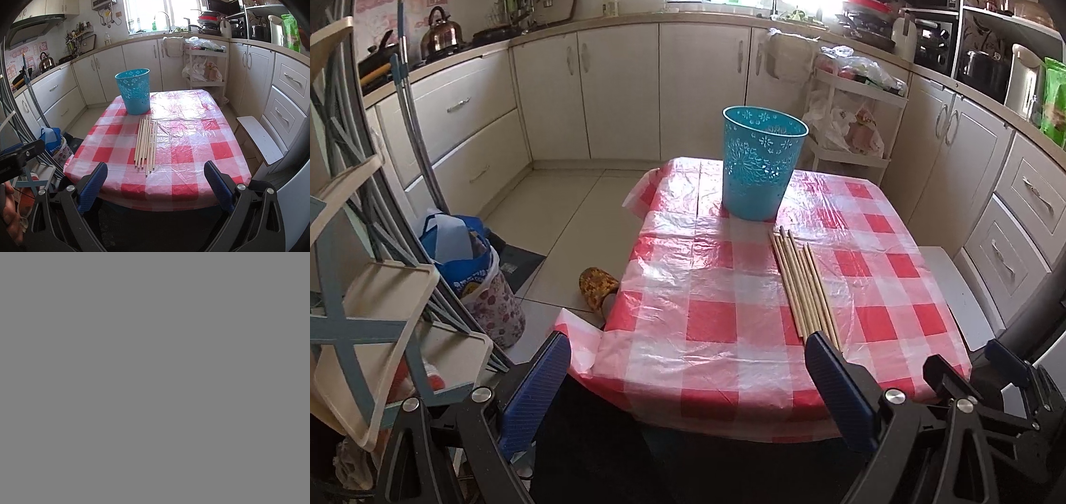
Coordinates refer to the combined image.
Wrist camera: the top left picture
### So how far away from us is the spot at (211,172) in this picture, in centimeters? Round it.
Roughly 10cm.

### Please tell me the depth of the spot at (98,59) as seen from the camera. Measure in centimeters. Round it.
Maybe 107cm.

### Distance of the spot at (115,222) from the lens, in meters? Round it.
The spot at (115,222) sits about 0.48m away.

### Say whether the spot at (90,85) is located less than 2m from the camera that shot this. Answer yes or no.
yes

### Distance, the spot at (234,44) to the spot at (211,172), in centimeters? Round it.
I'd say 126cm.

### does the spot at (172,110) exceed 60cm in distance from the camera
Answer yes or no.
no

